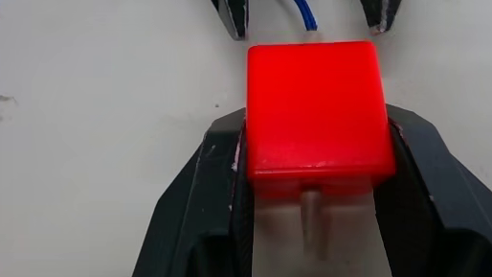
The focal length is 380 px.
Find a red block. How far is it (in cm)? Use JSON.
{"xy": [318, 132], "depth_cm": 7.5}
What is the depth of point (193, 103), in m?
0.108
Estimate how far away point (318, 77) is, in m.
0.081
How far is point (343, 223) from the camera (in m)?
0.091
